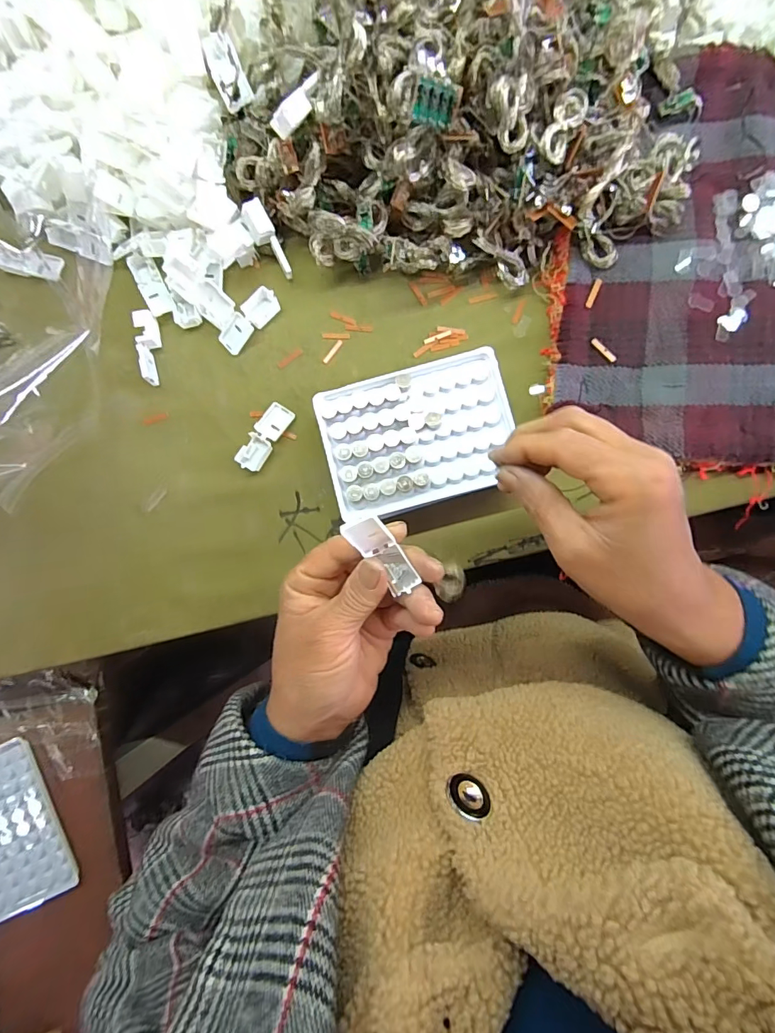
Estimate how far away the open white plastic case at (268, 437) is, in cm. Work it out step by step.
Opposite edges: (284, 406), (242, 469)
Physical size ≈ 5.7 cm
Apparent size = √((284 - 242)² + (469 - 406)²) = 76 px
Focal length ≈ 460 px
Depth = focal length × physical size / apparent size = 460 × 5.7 / 76 = 34.5 cm
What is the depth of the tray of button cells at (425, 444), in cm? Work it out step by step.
Opposite edges: (327, 464), (511, 411)
Physical size ≈ 13.2 cm
Apparent size = √((511 - 327)² + (464 - 411)²) = 191 px
Depth = focal length × physical size / apparent size = 460 × 13.2 / 191 = 31.8 cm
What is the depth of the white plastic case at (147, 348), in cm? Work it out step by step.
Opposite edges: (144, 309), (153, 387)
Physical size ≈ 6.1 cm
Apparent size = √((153 - 144)² + (387 - 309)²) = 79 px
Depth = focal length × physical size / apparent size = 460 × 6.1 / 79 = 35.5 cm
